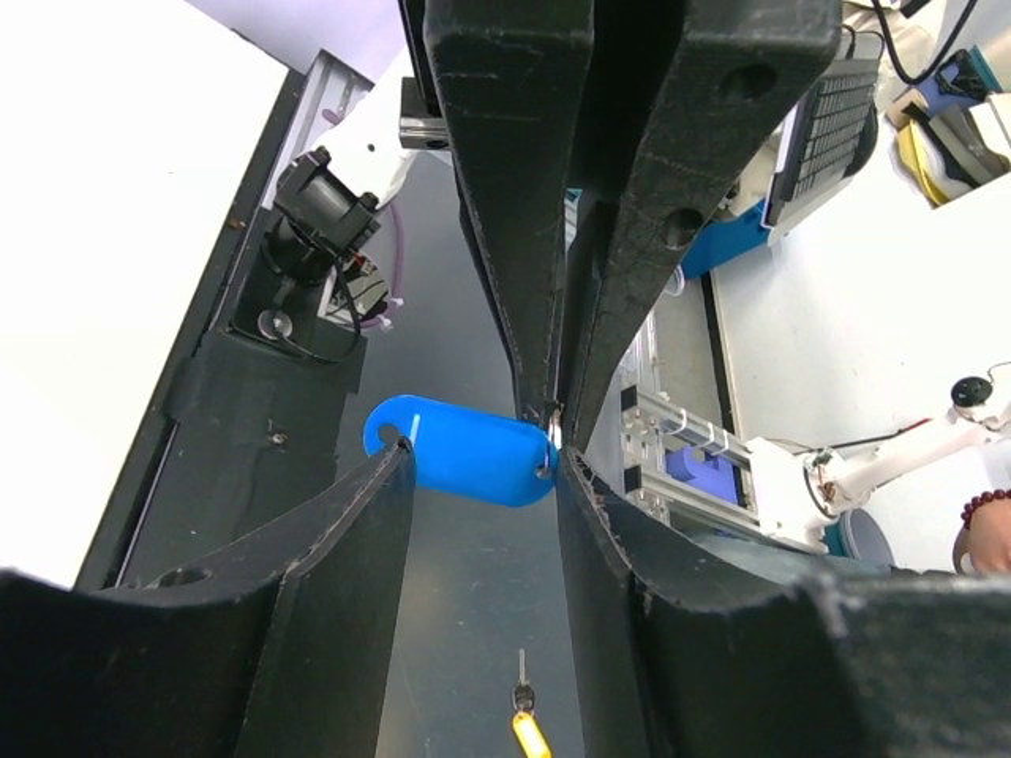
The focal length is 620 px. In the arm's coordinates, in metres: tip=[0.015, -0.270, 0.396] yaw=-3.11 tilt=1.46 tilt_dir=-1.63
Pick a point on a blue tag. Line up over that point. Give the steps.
Blue tag: pixel (471, 454)
Going straight down, the gripper lands at: (481, 457)
Offset right in the image ≈ -0.002 m
Offset up in the image ≈ 0.000 m
Image right, in the arm's axes = (cos(yaw), sin(yaw)) = (cos(-3.11), sin(-3.11)) = (-1.000, -0.032)
Image up, in the arm's axes = (-sin(yaw), cos(yaw)) = (0.032, -1.000)
Move = offset right × image right + offset up × image up = -0.002 × (-1.000, -0.032) + 0.000 × (0.032, -1.000) = (0.002, 0.000) m
New position = tip + move = (0.015, -0.270) + (0.002, 0.000) = (0.017, -0.270) m
Distance to move = √(0.002² + 0.000²) = 0.002 m
Lined up to begin with (within 0.02 m)? 0.002 < 0.02, so yes
